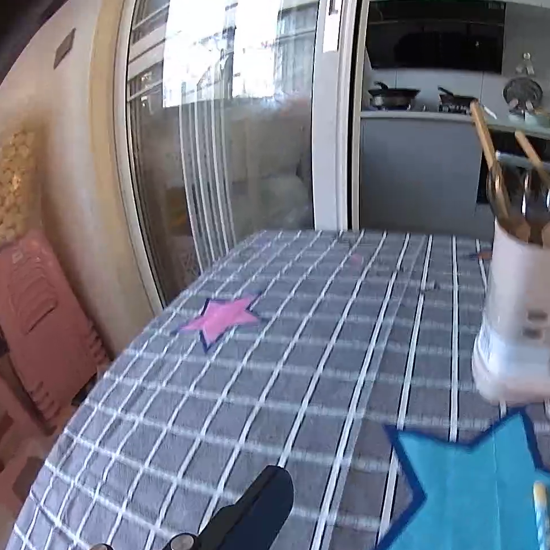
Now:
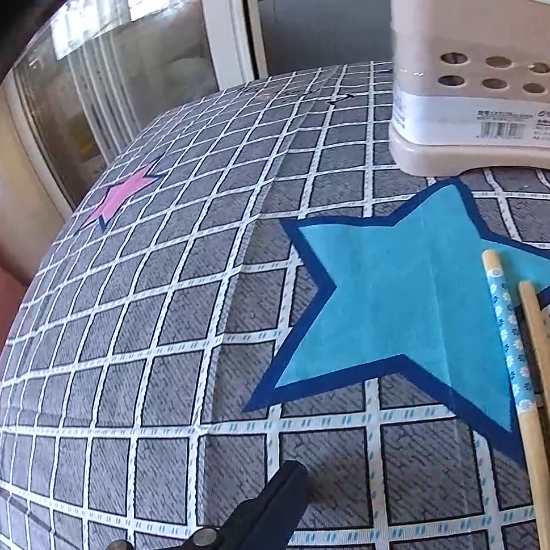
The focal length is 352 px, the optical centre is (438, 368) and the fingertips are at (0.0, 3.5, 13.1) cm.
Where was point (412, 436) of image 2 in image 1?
out of view
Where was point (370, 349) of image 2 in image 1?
out of view
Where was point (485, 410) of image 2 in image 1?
out of view
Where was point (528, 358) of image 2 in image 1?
out of view
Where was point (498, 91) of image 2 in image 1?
out of view
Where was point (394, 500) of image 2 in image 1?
out of view
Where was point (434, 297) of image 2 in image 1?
[497, 517]
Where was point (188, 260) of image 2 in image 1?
[300, 433]
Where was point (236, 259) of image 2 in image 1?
[345, 450]
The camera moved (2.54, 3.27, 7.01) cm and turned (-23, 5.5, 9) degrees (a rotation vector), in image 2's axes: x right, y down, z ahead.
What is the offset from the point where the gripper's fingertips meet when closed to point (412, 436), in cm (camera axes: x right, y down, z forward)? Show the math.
In image 1: out of view, so can't triangulate
Depth by eye: about 12.6 cm
Right of the camera = (x - centre x) * depth / focal length = (412 - 438) * 12.6 / 352 = -0.9 cm
Down from the camera = (y - centre y) * depth / focal length = (436 - 368) * 12.6 / 352 = 2.4 cm
From the fingertips = (right, down, depth) - fingertips = (-0.9, 2.4, 12.6) - (0.0, 3.5, 13.1) = (-0.9, -1.1, -0.5) cm
If I closed now, would that point be between the fingertips? maybe
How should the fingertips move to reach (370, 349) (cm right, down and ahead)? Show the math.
In image 1: out of view, so can't triangulate
Depth by eye: about 14.1 cm
Right of the camera = (x - centre x) * depth / focal length = (370 - 438) * 14.1 / 352 = -2.7 cm
Down from the camera = (y - centre y) * depth / focal length = (349 - 368) * 14.1 / 352 = -0.8 cm
From the fingertips = (right, down, depth) - fingertips = (-2.7, -0.8, 14.1) - (0.0, 3.5, 13.1) = (-2.7, -4.3, 1.0) cm
If I closed now, would that point be between the fingertips? no
